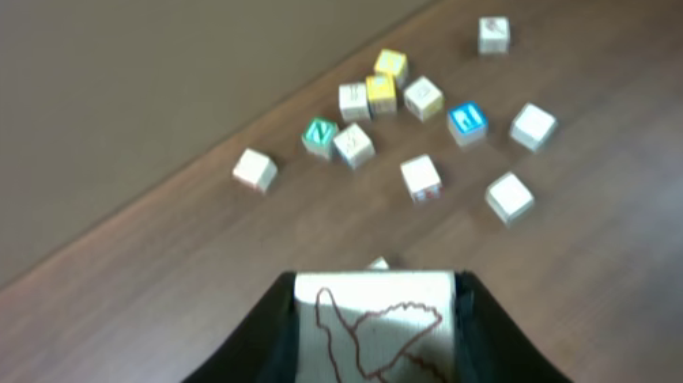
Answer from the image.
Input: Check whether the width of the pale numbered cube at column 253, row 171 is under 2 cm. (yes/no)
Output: No.
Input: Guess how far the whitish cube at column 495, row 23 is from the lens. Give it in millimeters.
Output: Around 500 mm.
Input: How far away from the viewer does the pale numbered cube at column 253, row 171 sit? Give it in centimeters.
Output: Roughly 45.8 cm from the viewpoint.
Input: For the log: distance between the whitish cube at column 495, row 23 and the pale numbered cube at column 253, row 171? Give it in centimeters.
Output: It comes to 31.3 cm.
